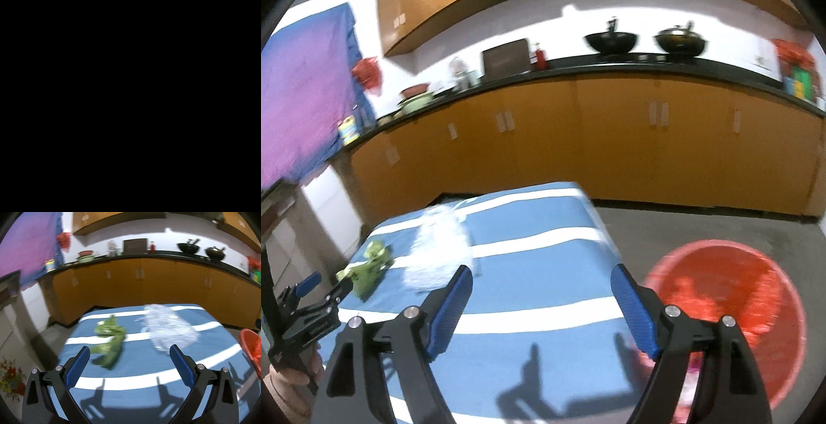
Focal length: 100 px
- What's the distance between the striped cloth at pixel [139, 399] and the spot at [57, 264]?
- 182.3 cm
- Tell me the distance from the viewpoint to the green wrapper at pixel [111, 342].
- 19.1 cm
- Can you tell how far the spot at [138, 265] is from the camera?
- 99.4 cm
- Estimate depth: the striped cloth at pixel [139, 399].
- 13.4 cm
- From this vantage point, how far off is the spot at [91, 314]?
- 41.2 cm
